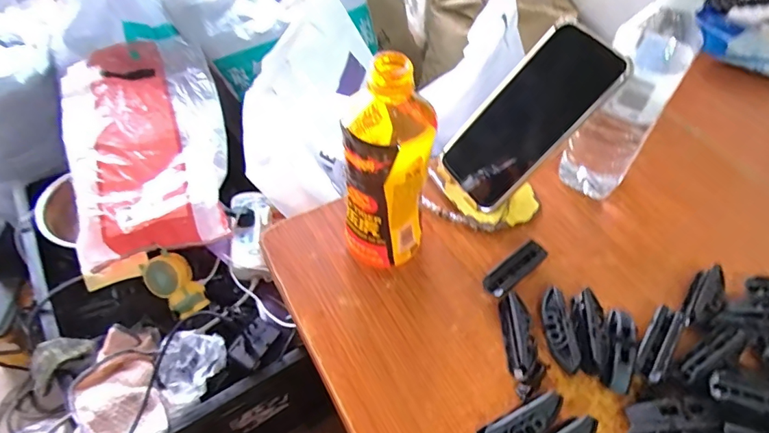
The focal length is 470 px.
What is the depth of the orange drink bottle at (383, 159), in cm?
38.1
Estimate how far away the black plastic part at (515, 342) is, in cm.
37.7
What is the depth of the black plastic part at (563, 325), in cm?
38.1
